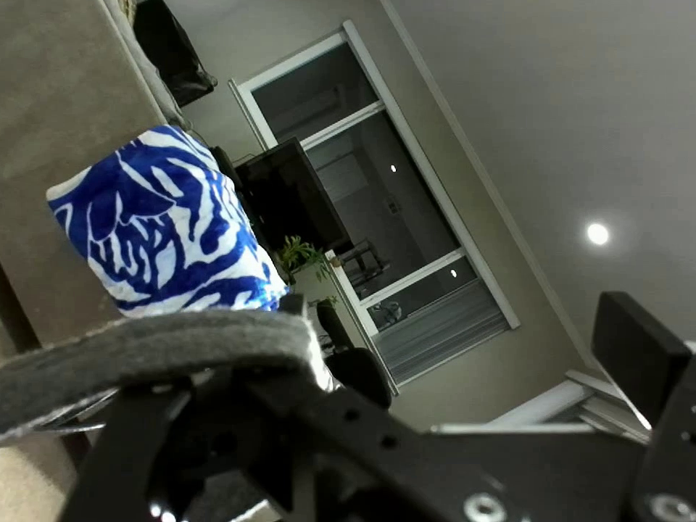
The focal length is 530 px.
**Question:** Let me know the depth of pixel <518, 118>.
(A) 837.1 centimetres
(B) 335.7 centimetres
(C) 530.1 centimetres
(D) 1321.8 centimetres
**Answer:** (B)

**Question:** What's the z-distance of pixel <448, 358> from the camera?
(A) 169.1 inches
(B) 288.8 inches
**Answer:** (A)

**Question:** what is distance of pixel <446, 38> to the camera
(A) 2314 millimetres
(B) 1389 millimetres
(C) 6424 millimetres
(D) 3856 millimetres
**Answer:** (D)

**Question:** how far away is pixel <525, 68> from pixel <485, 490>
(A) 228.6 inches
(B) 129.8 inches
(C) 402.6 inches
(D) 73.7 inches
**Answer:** (B)

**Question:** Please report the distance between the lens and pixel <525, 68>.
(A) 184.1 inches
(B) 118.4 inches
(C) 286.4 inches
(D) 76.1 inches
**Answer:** (B)

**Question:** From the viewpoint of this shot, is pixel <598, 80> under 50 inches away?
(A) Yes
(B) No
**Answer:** (B)

